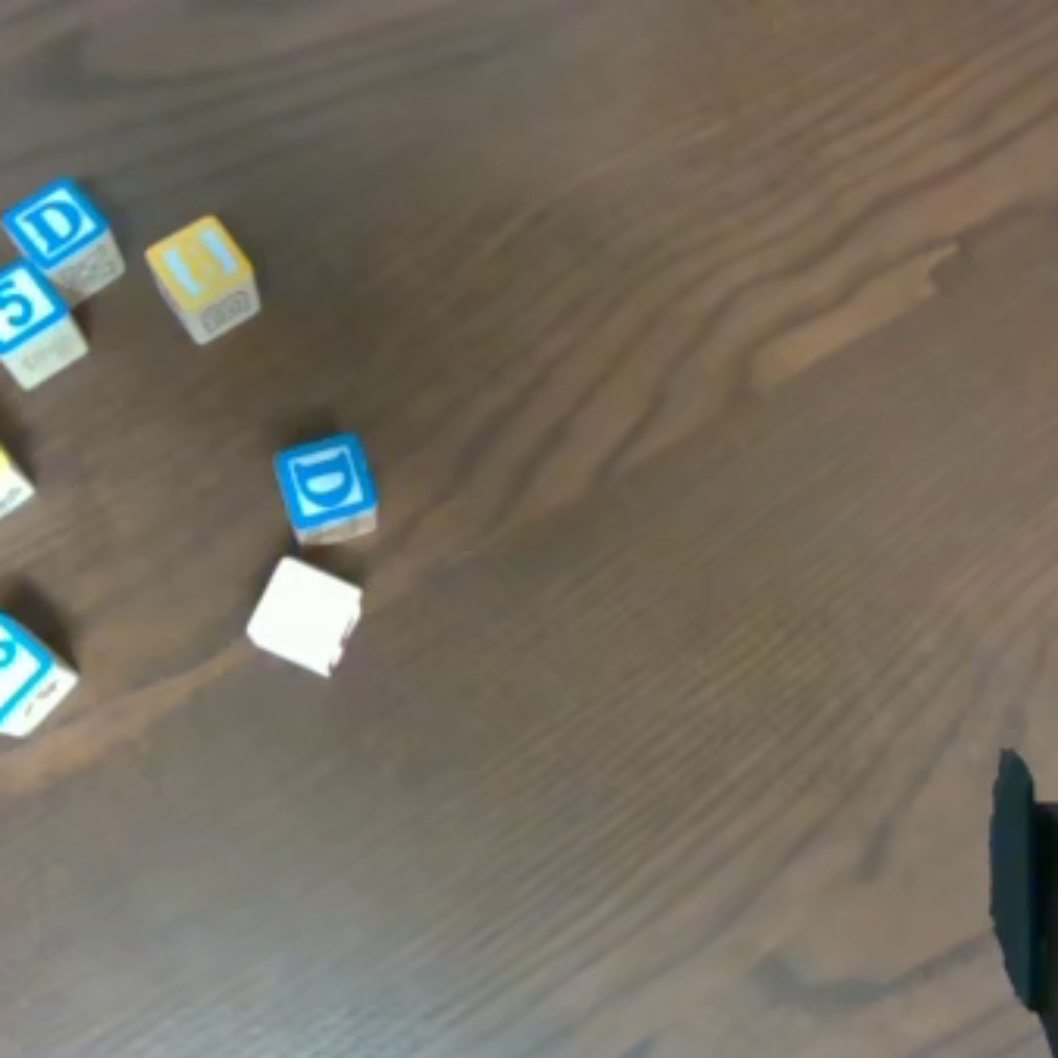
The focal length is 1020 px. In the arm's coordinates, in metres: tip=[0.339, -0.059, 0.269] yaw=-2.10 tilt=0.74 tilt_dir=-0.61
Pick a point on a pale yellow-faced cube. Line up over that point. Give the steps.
Pale yellow-faced cube: pixel (205, 280)
Where the gripper would land: (402, 895)
Error right in the picture: about -0.084 m
Error up in the picture: about 0.224 m
Picture right, in the arm's axes = (cos(yaw), sin(yaw)) = (cos(-2.10), sin(-2.10)) = (-0.505, -0.863)
Picture up, in the arm's axes = (-sin(yaw), cos(yaw)) = (0.863, -0.505)
Move = error right * picture right + error up * picture up = -0.084 * (-0.505, -0.863) + 0.224 * (0.863, -0.505) = (0.236, -0.041) m
Goal = tip + move = (0.339, -0.059) + (0.236, -0.041) = (0.575, -0.100) m
Length of the move = sqrt(0.236^2 + (-0.041)^2) = 0.240 m
Lined up already (within 0.02 m)? 0.240 >= 0.02, so no
